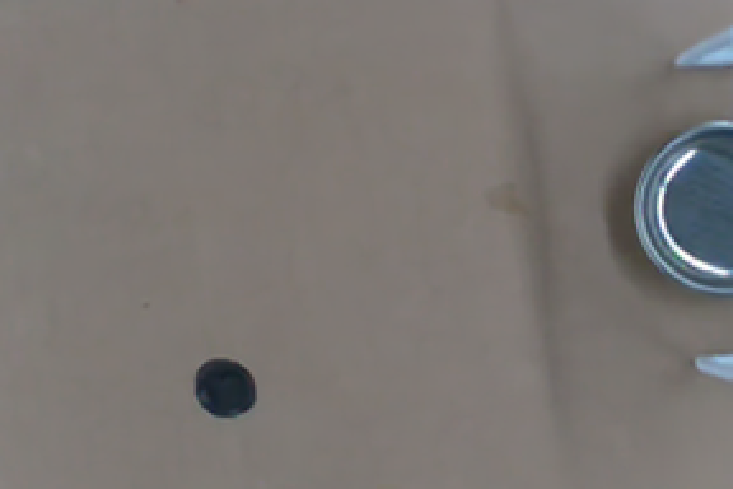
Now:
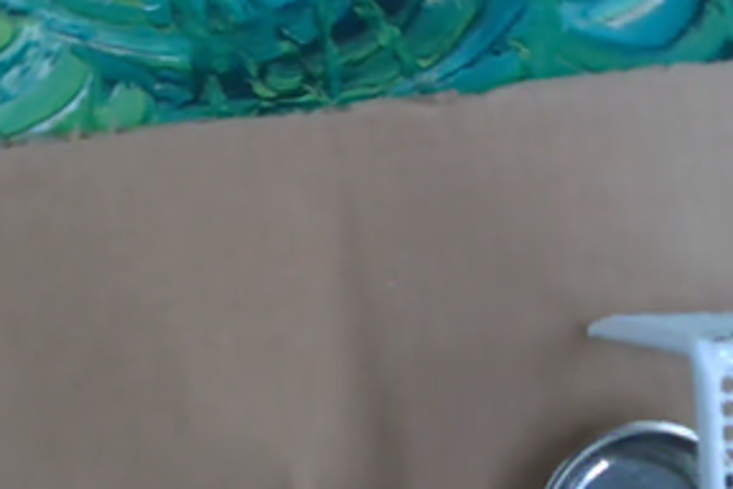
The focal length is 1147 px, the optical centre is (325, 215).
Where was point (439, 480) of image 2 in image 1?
[567, 171]
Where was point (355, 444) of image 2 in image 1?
[508, 146]
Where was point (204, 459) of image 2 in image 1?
[405, 157]
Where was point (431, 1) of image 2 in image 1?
out of view
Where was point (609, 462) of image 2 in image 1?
[690, 154]
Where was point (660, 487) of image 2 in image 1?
[730, 170]
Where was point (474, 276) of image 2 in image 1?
[590, 29]
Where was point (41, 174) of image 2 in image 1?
out of view
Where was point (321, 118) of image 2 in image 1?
out of view
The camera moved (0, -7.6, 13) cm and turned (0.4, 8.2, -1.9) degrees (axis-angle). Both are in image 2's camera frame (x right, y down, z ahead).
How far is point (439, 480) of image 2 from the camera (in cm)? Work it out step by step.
In image 1: (567, 171)
Lens distortion: small
Without the rotation = (567, 171) rotated by (-0.4, -8.2, 1.9) degrees = (401, 185)
Disparity in y = 185 - 480 = -295 px
Pixels from centre = 185 - 215 = -30 px
Depth = (focal length * move down - pixels from centre * move ahead) / disparity = (1147 * (-7.6) - (-30) * 13) / (-295) = (-8717.2 - (-390)) / (-295) = -8327.2 / (-295) = 28.2 cm
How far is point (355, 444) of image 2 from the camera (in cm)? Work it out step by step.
In image 1: (508, 146)
Lens distortion: small
Without the rotation = (508, 146) rotated by (-0.4, -8.2, 1.9) degrees = (344, 158)
Disparity in y = 158 - 444 = -286 px
Pixels from centre = 158 - 215 = -57 px
Depth = (focal length * move down - pixels from centre * move ahead) / disparity = (1147 * (-7.6) - (-57) * 13) / (-286) = (-8717.2 - (-741)) / (-286) = -7976.2 / (-286) = 27.9 cm
